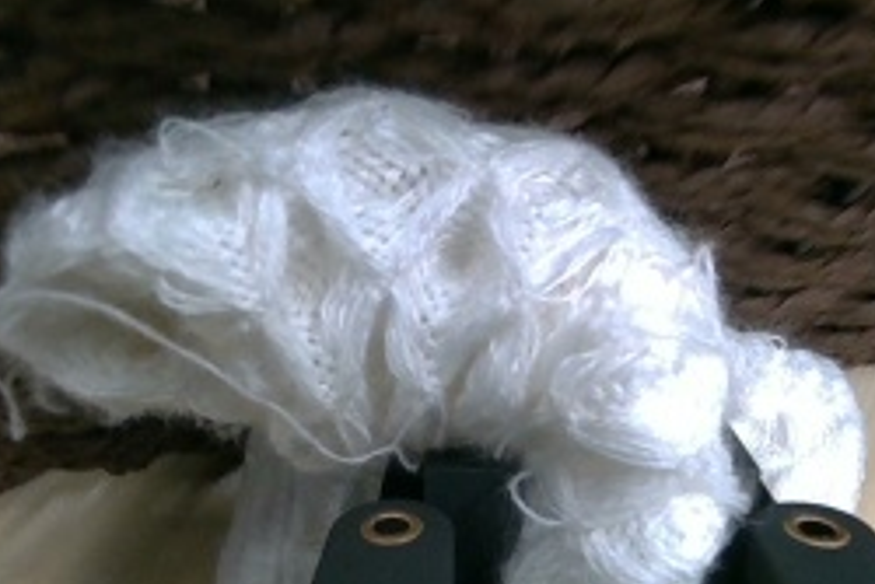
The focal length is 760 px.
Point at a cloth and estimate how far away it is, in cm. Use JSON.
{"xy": [414, 288], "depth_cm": 6.8}
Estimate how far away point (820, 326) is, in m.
0.141
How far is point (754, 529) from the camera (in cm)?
7.2
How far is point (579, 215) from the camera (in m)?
0.069
